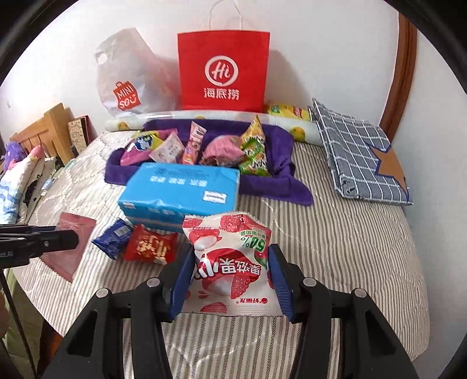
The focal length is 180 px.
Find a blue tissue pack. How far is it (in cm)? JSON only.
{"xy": [163, 192], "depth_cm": 21.1}
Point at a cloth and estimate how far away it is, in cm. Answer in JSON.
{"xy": [282, 187], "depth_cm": 27.3}
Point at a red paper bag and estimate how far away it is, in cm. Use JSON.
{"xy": [222, 65], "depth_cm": 34.6}
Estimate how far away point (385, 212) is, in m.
0.285
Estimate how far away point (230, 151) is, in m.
0.278
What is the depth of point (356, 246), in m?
0.233
